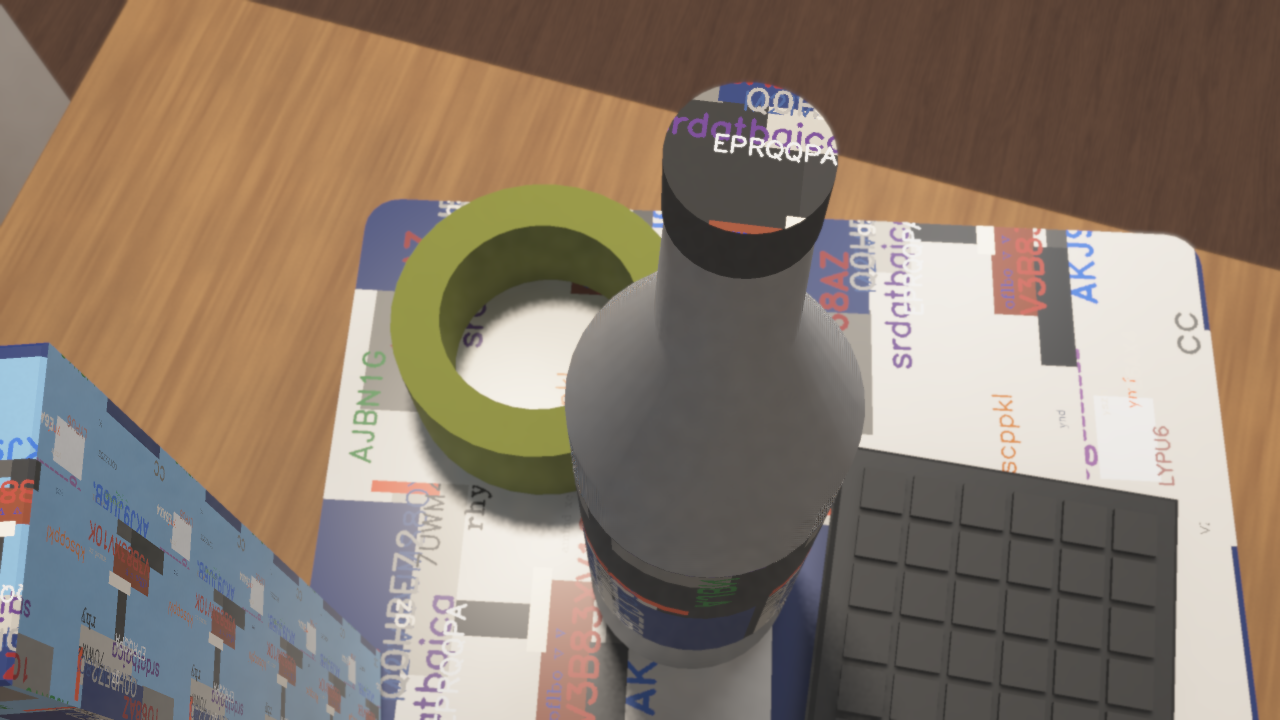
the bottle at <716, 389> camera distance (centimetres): 27.6
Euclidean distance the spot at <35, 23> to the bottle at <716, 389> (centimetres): 174.5
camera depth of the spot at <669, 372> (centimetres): 27.9
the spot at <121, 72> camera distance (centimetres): 58.7
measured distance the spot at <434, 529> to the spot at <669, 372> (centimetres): 25.0
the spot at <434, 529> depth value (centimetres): 50.5
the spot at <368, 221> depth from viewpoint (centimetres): 55.7
